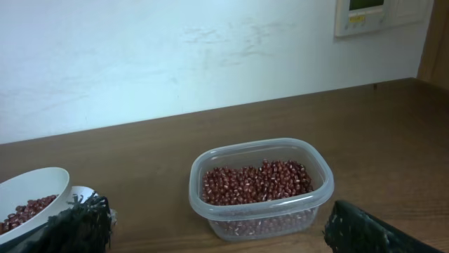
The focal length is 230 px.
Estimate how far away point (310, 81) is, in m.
0.618
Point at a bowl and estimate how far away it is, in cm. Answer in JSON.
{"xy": [229, 218], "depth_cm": 22.4}
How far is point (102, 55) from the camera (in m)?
0.550
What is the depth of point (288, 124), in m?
0.500
